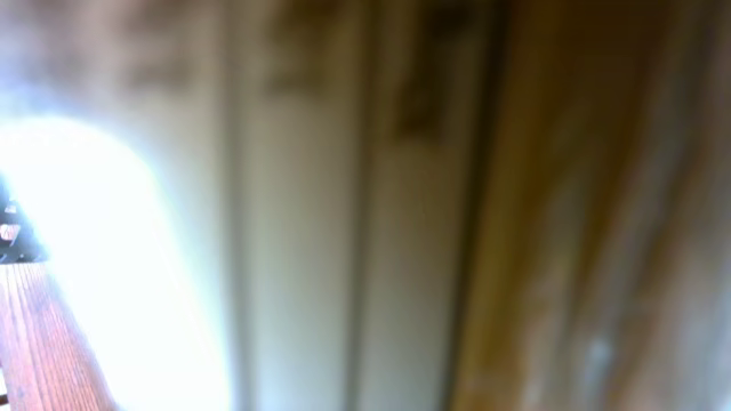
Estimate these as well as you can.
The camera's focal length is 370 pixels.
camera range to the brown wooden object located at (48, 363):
38.6 centimetres.
